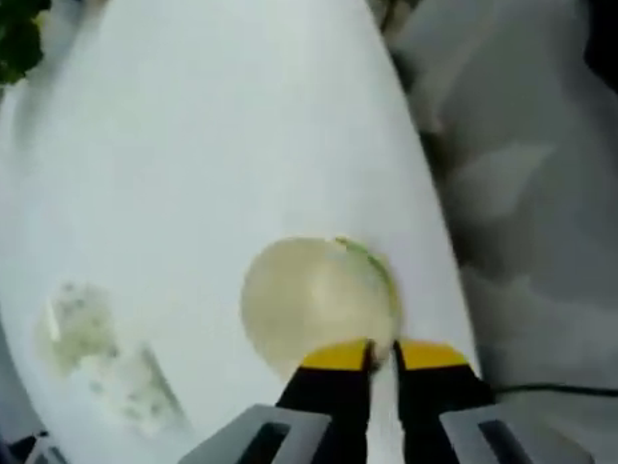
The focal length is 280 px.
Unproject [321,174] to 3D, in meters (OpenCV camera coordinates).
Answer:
(0.010, -0.046, 0.226)

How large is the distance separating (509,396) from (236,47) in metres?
0.451

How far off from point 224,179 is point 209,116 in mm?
65

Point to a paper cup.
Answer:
(316, 303)

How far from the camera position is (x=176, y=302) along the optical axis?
0.831 feet

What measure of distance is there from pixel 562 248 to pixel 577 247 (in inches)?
0.48

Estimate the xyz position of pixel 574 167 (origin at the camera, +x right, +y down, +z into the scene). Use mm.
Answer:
(164, -41, 117)

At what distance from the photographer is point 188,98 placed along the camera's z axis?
0.818 feet

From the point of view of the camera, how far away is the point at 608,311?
0.108 metres

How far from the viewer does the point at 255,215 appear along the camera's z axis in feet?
0.776

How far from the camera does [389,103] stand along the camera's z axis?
216 millimetres

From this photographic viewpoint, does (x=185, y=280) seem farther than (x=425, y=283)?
Yes

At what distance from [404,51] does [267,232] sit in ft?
0.699

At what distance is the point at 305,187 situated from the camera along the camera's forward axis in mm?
229

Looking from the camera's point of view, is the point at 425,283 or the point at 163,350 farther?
the point at 163,350

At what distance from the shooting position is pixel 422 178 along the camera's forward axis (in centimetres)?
21.2

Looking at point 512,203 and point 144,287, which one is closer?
point 512,203

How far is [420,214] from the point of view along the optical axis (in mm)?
214
